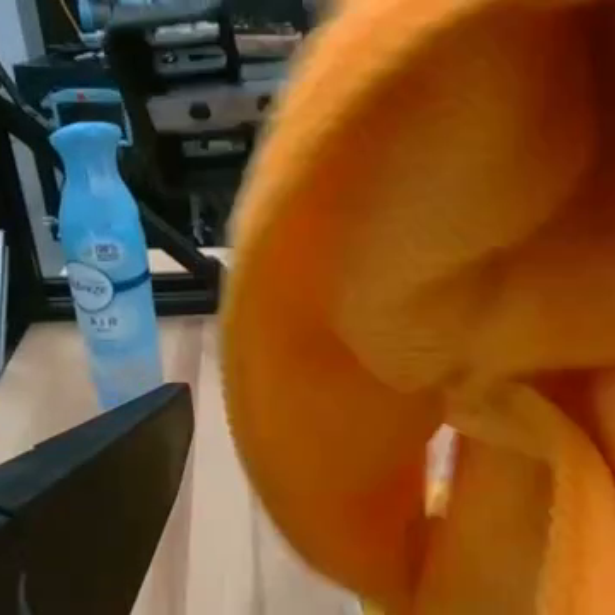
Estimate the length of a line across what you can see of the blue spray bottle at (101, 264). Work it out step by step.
Real size ~ 5.8 cm
Edges: (66, 271), (148, 255)
Size in pixels = sqrt((148 - 66)**2 + (271 - 255)**2) = 84 px
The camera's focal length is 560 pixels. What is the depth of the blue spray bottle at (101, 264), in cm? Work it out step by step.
Depth = focal length * real size / size in pixels = 560 * 5.8 / 84 = 38.7 cm
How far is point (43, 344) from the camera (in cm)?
56.3
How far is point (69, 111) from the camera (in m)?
2.195
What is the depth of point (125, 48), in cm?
15.2
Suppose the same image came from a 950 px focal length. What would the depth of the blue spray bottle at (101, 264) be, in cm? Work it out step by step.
Depth = focal length * real size / size in pixels = 950 * 5.8 / 84 = 65.6 cm
